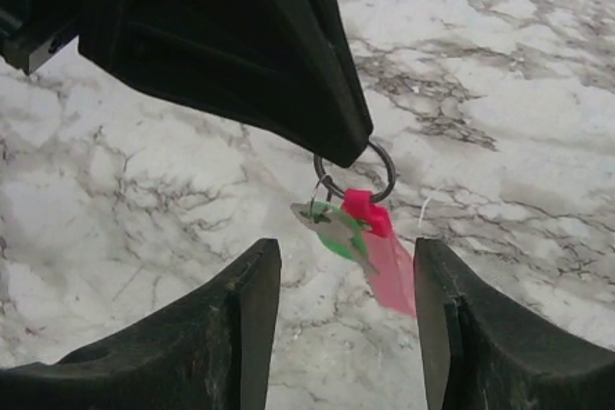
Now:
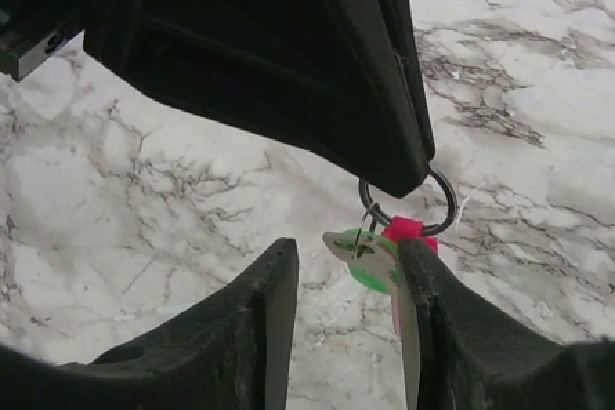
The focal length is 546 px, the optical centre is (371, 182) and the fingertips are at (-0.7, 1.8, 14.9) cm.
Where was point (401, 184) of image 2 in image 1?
[344, 154]
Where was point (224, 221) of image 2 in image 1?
[206, 231]
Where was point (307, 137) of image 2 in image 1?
[265, 119]
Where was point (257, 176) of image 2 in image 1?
[235, 188]
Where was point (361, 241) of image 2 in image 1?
[317, 210]
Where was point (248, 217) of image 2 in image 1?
[227, 226]
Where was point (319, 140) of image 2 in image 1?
[276, 121]
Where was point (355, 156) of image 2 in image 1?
[307, 133]
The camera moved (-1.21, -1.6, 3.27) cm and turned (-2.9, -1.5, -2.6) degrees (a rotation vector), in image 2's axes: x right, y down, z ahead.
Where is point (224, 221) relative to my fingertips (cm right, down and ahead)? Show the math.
In image 1: (206, 231)
Lens distortion: small
With the camera's turn undone = (206, 231) rotated by (2.9, 1.5, 2.6) degrees = (221, 196)
Shift in y = 196 - 221 = -25 px
Pixels from centre = 196 - 182 = 14 px
Depth = (focal length * move down - pixels from centre * move ahead) / shift = (546 * (-1.6) - 14 * 3.27) / (-25) = (-873.6 - 45.78) / (-25) = -919.38 / (-25) = 36.8 cm
Right of the camera = (x - centre x) * depth / focal length = (224 - 371) * 36.8 / 546 = -9.9 cm
Down from the camera = (y - centre y) * depth / focal length = (221 - 182) * 36.8 / 546 = 2.6 cm
Offset = (right, down, depth) - fingertips = (-9.9, 2.6, 36.8) - (-0.7, 1.8, 14.9) = (-9.2, 0.8, 21.9) cm
Between the fingers? no
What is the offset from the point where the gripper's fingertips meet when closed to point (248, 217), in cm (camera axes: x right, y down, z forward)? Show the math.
In image 1: (227, 226)
Lens distortion: small
With the camera's turn undone = (227, 226) rotated by (2.9, 1.5, 2.6) degrees = (241, 192)
Shift in y = 192 - 217 = -25 px
Pixels from centre = 192 - 182 = 10 px
Depth = (focal length * move down - pixels from centre * move ahead) / shift = (546 * (-1.6) - 10 * 3.27) / (-25) = (-873.6 - 32.7) / (-25) = -906.3 / (-25) = 36.3 cm
Right of the camera = (x - centre x) * depth / focal length = (248 - 371) * 36.3 / 546 = -8.2 cm
Down from the camera = (y - centre y) * depth / focal length = (217 - 182) * 36.3 / 546 = 2.3 cm
Offset = (right, down, depth) - fingertips = (-8.2, 2.3, 36.3) - (-0.7, 1.8, 14.9) = (-7.5, 0.5, 21.4) cm
Between the fingers? no
